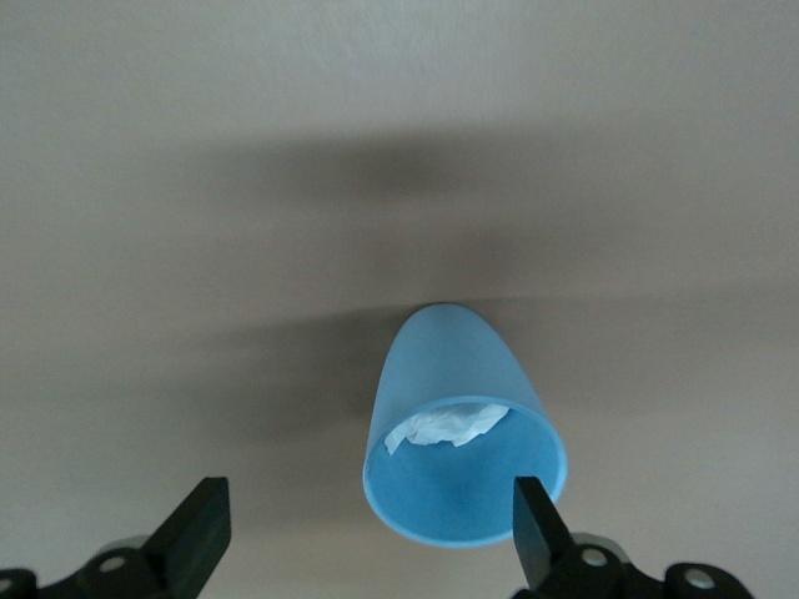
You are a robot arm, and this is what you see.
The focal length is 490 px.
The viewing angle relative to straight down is 24°.
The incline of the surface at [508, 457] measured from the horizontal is 80°.
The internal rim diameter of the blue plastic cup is 0.075 m.
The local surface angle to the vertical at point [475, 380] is 6°.
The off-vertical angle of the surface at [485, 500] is 3°.
